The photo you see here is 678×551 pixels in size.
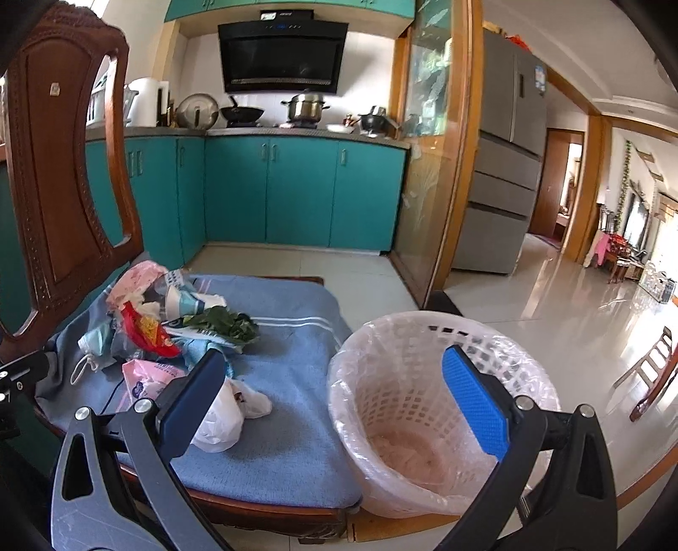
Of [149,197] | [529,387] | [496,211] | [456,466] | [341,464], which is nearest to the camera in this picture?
[341,464]

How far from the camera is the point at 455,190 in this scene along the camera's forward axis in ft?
3.269

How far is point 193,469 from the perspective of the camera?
0.162 metres

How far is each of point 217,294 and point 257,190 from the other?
1.271 m

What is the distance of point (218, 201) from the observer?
5.022ft

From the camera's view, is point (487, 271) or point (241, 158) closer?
point (241, 158)

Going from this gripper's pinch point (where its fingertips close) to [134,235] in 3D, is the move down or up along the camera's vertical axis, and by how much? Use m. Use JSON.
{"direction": "up", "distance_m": 0.119}

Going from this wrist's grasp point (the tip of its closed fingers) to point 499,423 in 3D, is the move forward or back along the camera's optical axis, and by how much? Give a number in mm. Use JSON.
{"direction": "back", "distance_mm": 67}

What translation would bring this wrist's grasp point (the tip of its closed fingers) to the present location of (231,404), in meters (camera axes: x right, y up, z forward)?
(-0.088, -0.072, 0.057)

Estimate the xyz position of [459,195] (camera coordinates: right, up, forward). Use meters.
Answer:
(0.634, 0.408, 1.185)

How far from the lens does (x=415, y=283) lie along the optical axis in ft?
4.528

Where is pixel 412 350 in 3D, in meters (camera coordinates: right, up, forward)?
(0.112, -0.111, 0.361)

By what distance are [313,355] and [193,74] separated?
2.436 m

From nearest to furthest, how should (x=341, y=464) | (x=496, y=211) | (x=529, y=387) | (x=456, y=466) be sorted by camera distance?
(x=341, y=464)
(x=529, y=387)
(x=456, y=466)
(x=496, y=211)

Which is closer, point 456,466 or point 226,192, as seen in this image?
point 456,466

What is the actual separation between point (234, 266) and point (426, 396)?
1.329m

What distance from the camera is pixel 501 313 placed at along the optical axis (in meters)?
1.322

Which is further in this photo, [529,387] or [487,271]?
[487,271]

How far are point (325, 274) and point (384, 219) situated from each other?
22.28 inches

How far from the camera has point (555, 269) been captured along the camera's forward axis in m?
2.217

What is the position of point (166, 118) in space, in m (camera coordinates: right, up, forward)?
(-0.849, 0.786, 0.927)

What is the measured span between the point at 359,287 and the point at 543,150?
173.4 centimetres

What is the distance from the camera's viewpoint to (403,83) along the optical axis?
153.4 cm

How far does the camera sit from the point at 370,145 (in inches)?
57.47

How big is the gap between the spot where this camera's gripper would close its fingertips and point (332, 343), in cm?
23.4

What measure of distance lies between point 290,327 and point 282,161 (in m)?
1.357

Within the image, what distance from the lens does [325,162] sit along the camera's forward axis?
1489 mm
